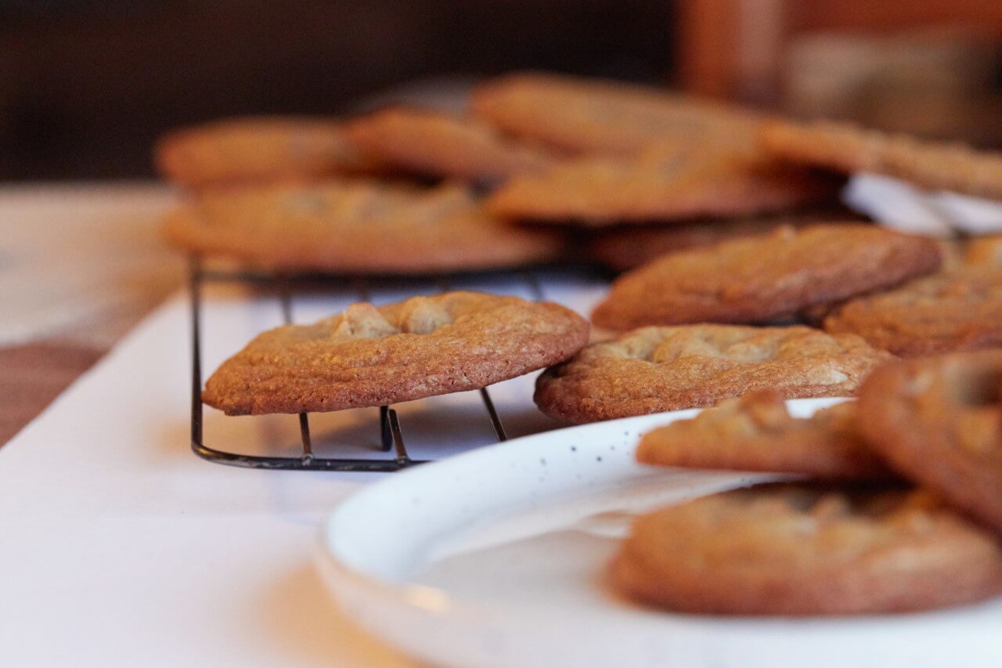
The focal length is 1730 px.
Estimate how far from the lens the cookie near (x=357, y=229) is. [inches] 15.8
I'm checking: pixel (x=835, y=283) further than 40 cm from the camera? no
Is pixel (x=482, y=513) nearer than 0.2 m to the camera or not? no
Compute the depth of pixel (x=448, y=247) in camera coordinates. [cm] 39.1
